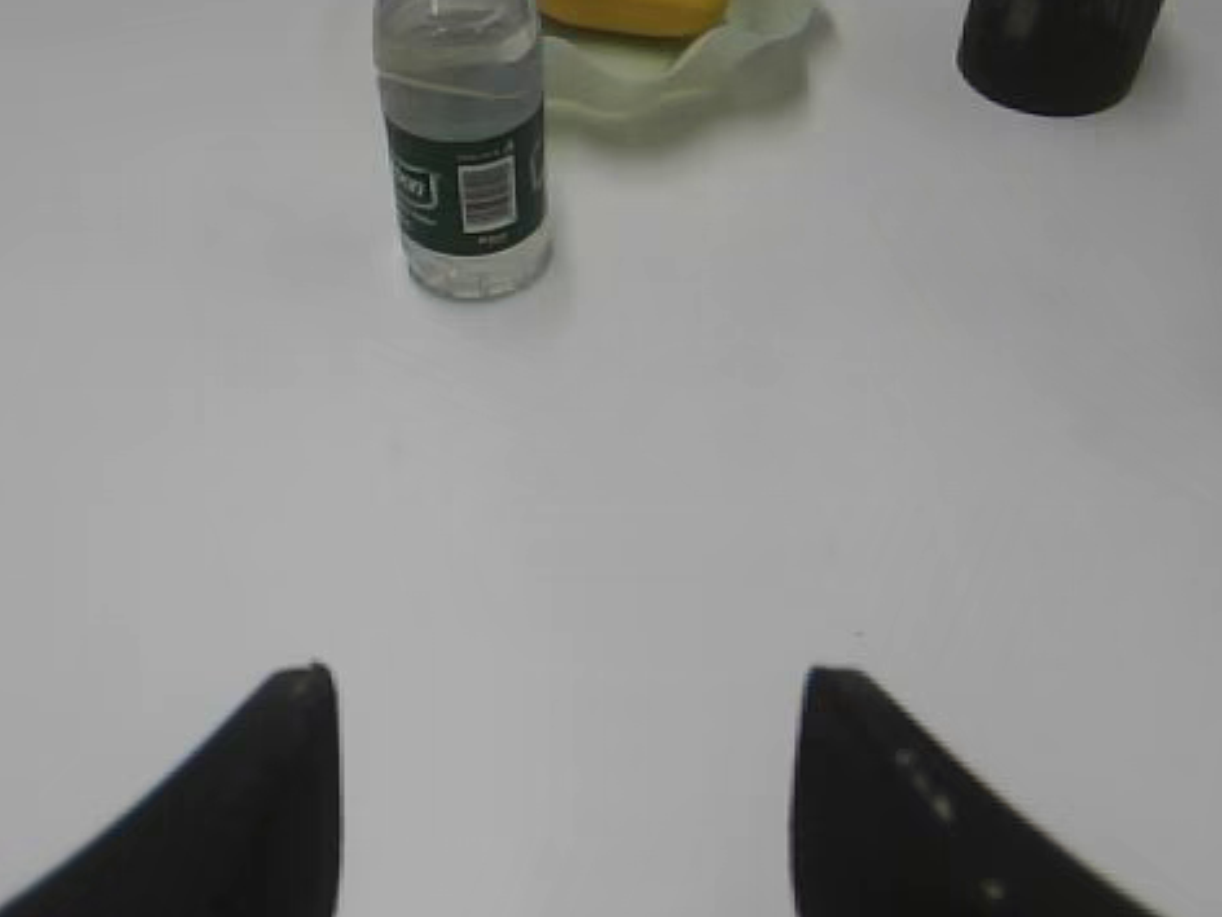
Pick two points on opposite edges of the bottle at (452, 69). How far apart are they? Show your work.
Real size ~ 5.6 cm
Opposite edges: (380, 73), (540, 66)
Size in the image = sqrt((540 - 380)**2 + (73 - 66)**2) = 160 px
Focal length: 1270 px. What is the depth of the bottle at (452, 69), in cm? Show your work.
Distance = focal length * real size / size in the image = 1270 * 5.6 / 160 = 44.5 cm
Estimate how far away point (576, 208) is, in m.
0.537
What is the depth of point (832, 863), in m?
0.105
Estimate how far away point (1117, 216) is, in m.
0.523
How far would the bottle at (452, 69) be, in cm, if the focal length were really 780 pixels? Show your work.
Distance = focal length * real size / size in the image = 780 * 5.6 / 160 = 27.3 cm
